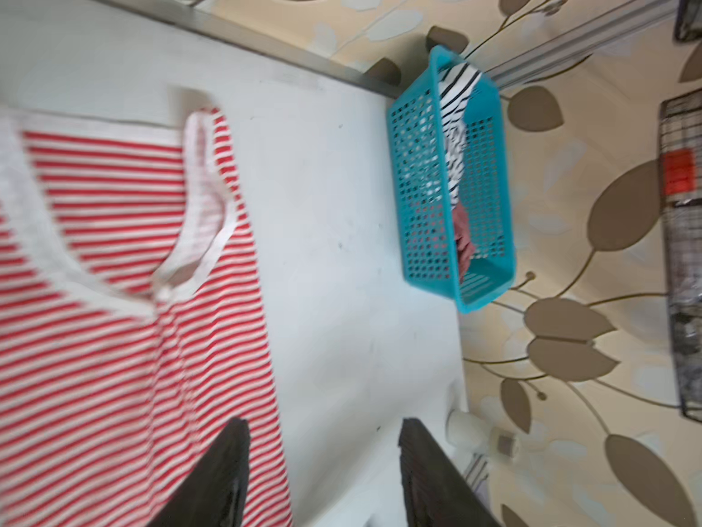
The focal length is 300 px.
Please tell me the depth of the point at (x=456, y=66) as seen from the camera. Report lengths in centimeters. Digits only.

42.9

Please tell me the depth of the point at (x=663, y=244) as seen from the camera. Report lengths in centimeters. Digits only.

49.7

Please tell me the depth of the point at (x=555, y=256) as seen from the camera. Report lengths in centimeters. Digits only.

59.2

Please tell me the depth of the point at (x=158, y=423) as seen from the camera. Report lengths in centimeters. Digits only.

24.4

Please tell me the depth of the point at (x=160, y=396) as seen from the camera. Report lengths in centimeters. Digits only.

24.6

